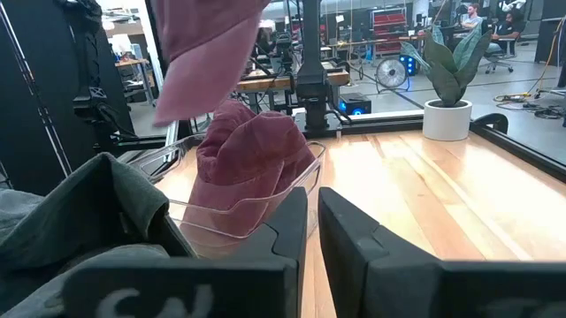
Checking: how far is the spot at [333, 222] from my camera right now? [centimetres] Format: JSON -> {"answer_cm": 8.3}
Can you measure the spot at [455, 237] to the spot at [490, 199]? [centimetres] Format: JSON -> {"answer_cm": 12.1}
The spot at [405, 143] is how far from the spot at [329, 244]? [centimetres] Format: JSON -> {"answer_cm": 64.8}
What depth does the camera see the spot at [455, 237] at? [centimetres] Format: JSON -> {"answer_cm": 35.8}
